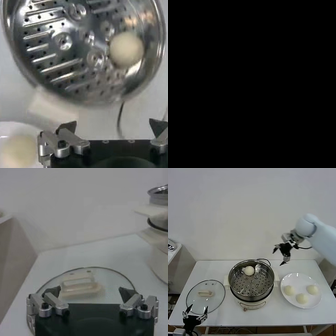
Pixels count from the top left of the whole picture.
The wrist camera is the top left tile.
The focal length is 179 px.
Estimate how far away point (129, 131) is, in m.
0.546
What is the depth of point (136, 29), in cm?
39.6
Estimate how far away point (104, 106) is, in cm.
29.8
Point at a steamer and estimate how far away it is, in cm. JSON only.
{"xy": [84, 34], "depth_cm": 37.4}
